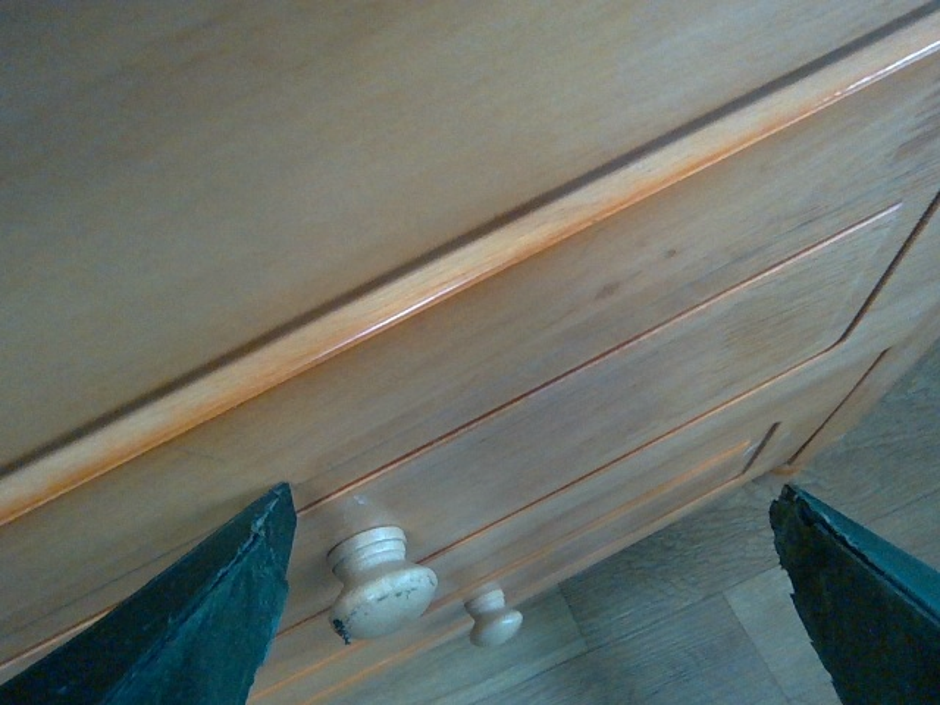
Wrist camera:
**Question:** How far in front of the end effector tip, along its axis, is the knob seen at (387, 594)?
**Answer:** 6 mm

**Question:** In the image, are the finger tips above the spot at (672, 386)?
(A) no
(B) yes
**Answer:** (A) no

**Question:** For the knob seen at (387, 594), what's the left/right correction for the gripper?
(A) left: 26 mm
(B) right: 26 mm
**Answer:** (A) left: 26 mm

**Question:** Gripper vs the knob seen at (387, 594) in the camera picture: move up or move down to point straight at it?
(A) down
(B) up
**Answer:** (A) down

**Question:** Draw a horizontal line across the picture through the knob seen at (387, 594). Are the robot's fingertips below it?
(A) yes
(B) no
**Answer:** (B) no

